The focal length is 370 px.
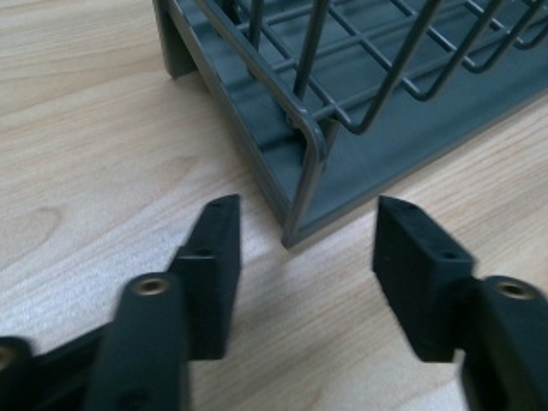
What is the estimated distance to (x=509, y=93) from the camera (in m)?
0.17

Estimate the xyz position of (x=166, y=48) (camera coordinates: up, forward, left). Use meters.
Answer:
(0.063, 0.148, 0.043)

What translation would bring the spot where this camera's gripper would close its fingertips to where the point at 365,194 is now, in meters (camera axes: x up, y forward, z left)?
(0.012, 0.022, -0.024)

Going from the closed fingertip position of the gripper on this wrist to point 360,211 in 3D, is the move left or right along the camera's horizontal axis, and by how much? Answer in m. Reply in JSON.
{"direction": "right", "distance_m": 0.024}

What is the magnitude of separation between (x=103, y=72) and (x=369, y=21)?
0.11 metres

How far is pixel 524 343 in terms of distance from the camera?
5.4 cm

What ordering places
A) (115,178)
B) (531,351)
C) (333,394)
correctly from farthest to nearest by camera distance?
(115,178) → (333,394) → (531,351)

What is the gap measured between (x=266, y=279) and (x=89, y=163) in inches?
3.09

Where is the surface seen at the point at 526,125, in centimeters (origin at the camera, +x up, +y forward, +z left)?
(3.9, 18.1, -12.3)

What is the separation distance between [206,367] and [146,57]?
0.13 metres

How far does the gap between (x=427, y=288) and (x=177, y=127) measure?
0.379 ft

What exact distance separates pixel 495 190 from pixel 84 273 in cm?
16.4

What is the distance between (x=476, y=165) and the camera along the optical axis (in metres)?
0.17

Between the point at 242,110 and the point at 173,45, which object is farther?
the point at 173,45

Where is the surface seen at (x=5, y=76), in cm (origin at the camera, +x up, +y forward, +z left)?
(5.3, 15.1, 11.0)

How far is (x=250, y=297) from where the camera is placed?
0.12m

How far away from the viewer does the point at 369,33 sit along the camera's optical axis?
121mm

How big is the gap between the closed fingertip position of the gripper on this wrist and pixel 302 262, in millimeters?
22

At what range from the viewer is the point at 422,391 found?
4.63 inches

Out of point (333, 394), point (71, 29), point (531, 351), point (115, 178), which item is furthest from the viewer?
point (71, 29)

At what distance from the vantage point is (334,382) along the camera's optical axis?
11.5 cm

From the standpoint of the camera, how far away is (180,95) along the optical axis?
0.522 ft

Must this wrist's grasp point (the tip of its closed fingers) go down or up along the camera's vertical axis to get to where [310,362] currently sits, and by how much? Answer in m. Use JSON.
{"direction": "down", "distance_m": 0.042}

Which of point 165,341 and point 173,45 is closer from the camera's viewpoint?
point 165,341

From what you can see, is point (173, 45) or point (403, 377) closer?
point (403, 377)

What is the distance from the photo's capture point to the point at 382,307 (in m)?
0.13

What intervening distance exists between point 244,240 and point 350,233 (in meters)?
0.04
